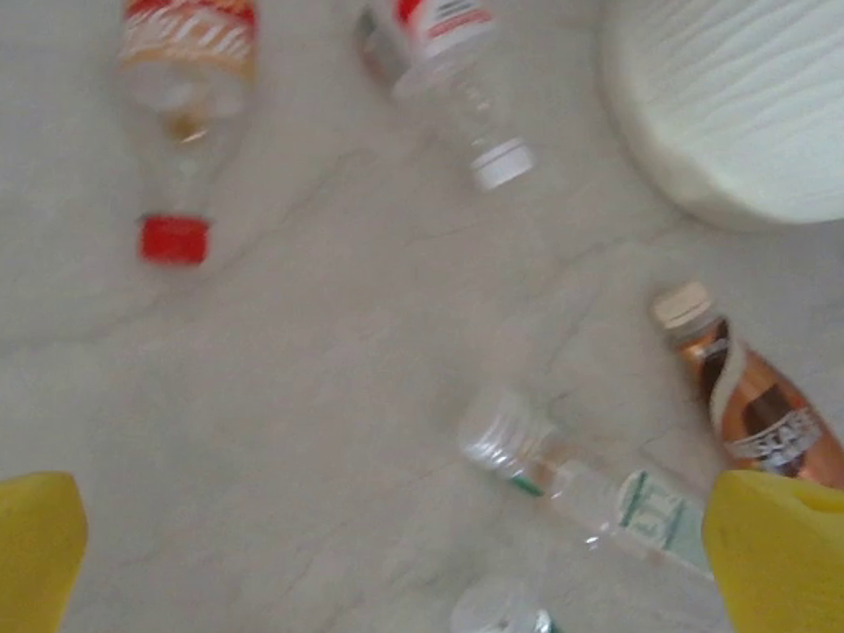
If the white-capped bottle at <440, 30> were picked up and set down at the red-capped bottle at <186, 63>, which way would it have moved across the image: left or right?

left

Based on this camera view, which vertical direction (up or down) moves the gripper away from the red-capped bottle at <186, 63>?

down

